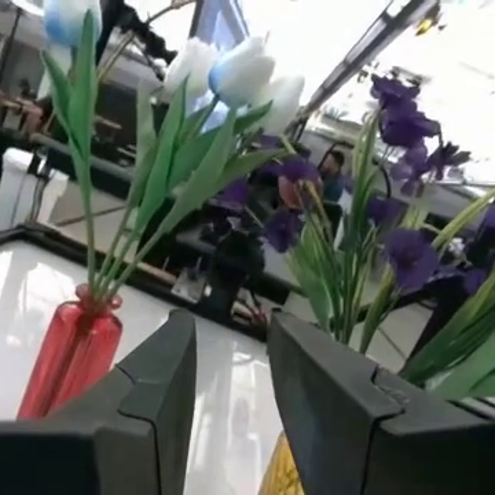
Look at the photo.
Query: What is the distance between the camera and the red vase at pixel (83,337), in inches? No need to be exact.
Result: Around 13 inches.
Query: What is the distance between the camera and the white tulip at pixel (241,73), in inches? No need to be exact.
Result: Around 12 inches.
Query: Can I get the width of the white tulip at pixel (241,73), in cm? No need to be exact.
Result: It's about 4 centimetres across.
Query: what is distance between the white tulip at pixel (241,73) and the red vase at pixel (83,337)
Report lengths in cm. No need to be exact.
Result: Around 21 centimetres.
